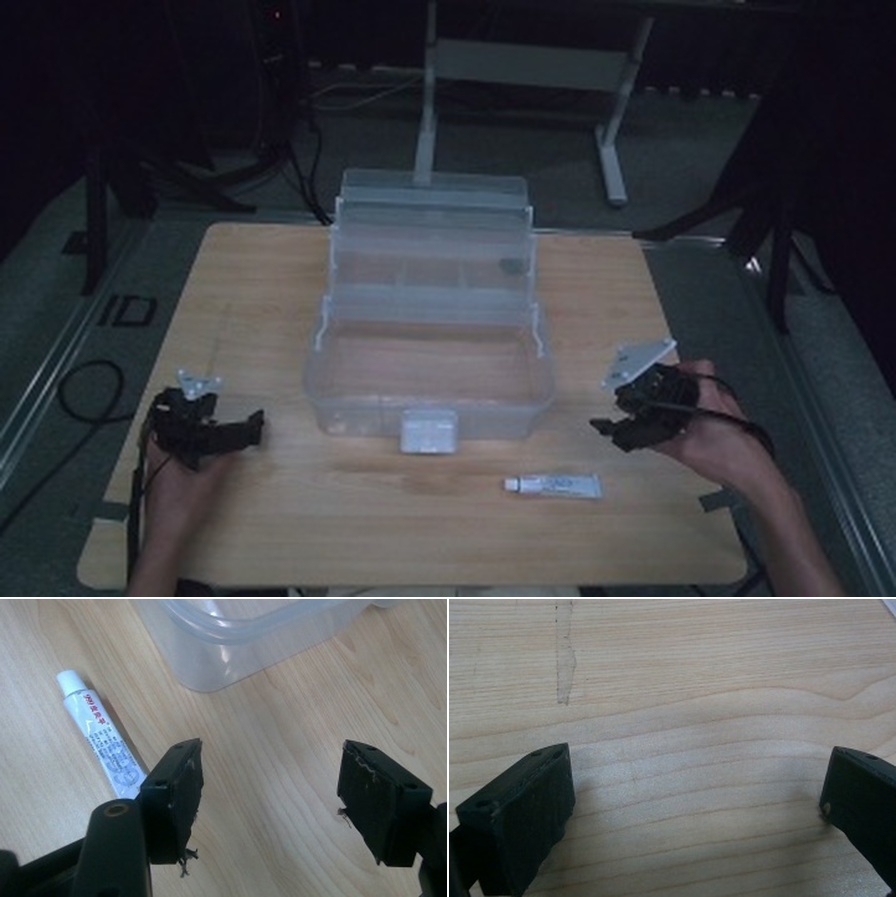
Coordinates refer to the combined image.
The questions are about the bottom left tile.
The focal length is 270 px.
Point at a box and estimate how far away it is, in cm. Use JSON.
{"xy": [230, 642], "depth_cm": 13.0}
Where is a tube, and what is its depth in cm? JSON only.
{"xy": [102, 742], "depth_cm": 18.0}
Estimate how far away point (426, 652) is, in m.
0.285
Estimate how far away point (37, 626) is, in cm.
19.5
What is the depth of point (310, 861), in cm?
22.4
